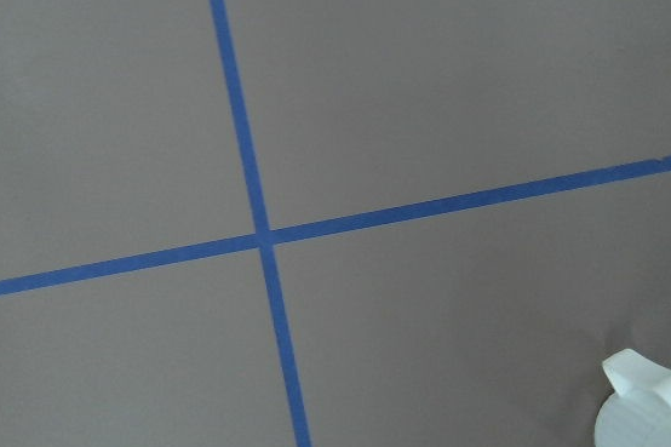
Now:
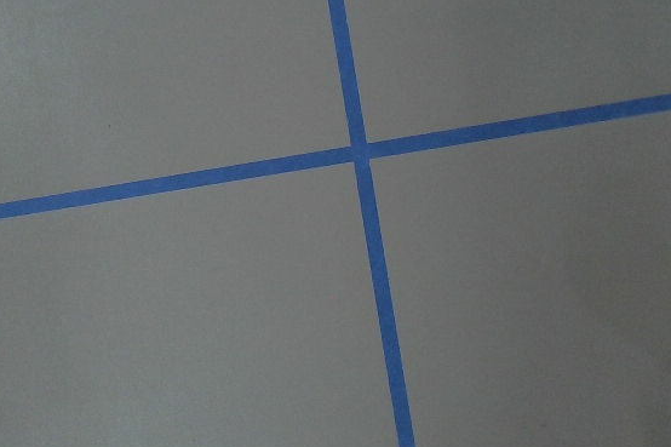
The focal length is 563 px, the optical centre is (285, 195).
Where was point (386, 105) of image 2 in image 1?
[286, 196]
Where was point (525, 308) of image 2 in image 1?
[415, 376]
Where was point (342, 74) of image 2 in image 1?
[245, 168]
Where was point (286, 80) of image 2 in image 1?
[194, 174]
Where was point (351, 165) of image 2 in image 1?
[257, 251]
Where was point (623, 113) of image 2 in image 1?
[496, 198]
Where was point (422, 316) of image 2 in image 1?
[324, 387]
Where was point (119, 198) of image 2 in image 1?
[42, 286]
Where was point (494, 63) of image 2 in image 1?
[381, 156]
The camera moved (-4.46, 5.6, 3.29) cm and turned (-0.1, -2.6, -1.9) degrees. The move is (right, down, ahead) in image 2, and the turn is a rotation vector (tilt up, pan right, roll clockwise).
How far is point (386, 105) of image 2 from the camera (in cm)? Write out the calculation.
In image 1: (286, 196)
Lens distortion: small
With the camera's turn undone = (286, 196) rotated by (0.1, 2.6, 1.9) degrees = (312, 195)
Disparity in y = 195 − 105 = 90 px
Pixels from centre = 195 − 195 = 0 px
Depth = (focal length × move down − pixels from centre × move ahead) ÷ disparity = (563 × 5.6 − 0 × 3.29) ÷ 90 = (3152.8 − 0) ÷ 90 = 3152.8 ÷ 90 = 35.0 cm
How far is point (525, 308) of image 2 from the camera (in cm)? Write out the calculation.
In image 1: (415, 376)
Lens distortion: small
With the camera's turn undone = (415, 376) rotated by (0.1, 2.6, 1.9) degrees = (436, 382)
Disparity in x = 436 − 525 = -89 px
Pixels from centre = 436 − 285 = 151 px
Depth = (focal length × move right − pixels from centre × move ahead) ÷ disparity = (563 × (-4.46) − 151 × 3.29) ÷ (-89) = (-2510.98 − 496.79) ÷ (-89) = -3007.77 ÷ (-89) = 33.8 cm
